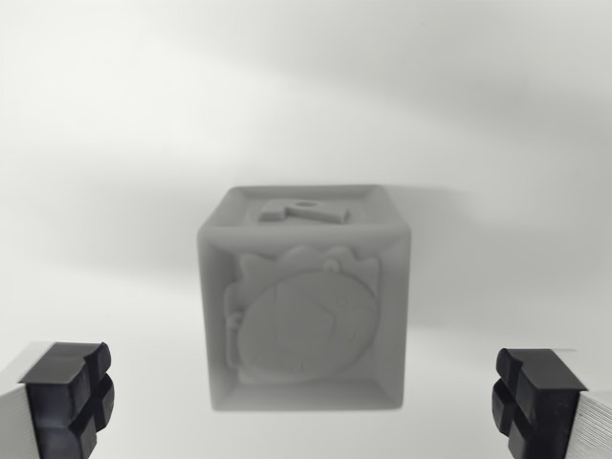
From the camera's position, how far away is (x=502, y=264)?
0.578ft

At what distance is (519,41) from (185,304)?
14.6 centimetres

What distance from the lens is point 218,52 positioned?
6.20 inches

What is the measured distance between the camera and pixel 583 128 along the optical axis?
16.2cm

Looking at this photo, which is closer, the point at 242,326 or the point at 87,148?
the point at 242,326

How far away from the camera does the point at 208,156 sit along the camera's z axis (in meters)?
0.167

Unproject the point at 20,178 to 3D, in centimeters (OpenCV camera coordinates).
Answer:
(-10.2, -1.8, 17.1)

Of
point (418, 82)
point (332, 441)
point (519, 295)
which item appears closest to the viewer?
point (418, 82)

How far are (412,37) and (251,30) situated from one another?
0.051m

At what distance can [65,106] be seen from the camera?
16.4cm

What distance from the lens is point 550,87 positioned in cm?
15.8

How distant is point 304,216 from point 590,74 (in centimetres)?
10.4

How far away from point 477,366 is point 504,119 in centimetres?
9.4

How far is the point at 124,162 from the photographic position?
6.64 inches

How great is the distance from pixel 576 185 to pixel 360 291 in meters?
0.093

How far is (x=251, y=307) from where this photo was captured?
126 mm

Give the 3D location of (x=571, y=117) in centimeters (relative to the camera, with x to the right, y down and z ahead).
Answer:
(8.5, -3.8, 16.1)

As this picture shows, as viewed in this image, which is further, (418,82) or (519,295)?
(519,295)

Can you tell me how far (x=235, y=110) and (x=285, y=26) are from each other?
0.031 meters

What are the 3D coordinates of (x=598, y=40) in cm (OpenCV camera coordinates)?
(9.0, -6.0, 15.4)

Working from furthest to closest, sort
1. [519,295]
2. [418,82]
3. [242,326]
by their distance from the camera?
[519,295]
[418,82]
[242,326]

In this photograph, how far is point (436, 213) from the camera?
6.74 inches
